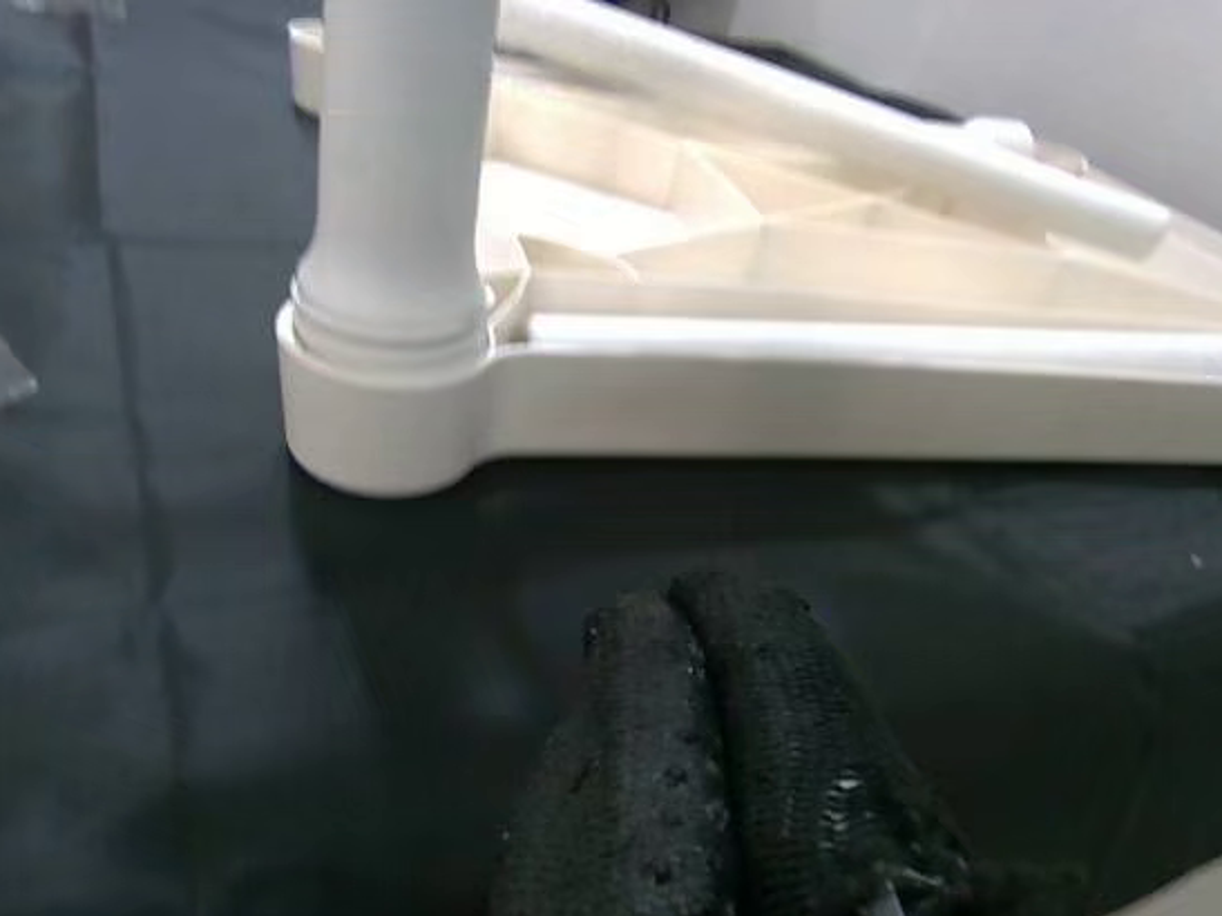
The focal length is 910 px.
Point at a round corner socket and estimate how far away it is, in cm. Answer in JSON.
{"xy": [385, 434], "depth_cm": 22.8}
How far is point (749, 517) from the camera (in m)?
0.267
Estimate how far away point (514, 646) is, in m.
0.210
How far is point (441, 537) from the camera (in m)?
0.234
